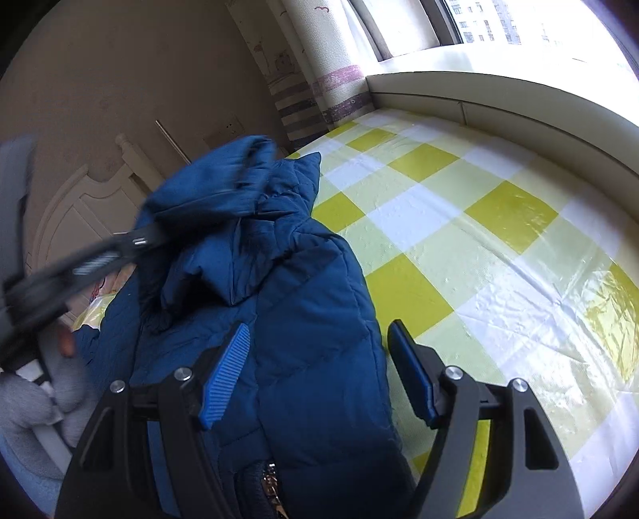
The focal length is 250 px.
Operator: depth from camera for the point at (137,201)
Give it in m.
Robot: 0.909 m
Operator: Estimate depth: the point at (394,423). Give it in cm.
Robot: 9.0 cm
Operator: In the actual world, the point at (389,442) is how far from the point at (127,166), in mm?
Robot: 1245 mm
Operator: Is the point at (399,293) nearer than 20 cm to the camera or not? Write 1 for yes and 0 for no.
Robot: 1
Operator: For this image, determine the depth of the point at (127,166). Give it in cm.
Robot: 79.3 cm
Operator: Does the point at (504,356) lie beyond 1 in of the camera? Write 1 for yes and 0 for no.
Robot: 1
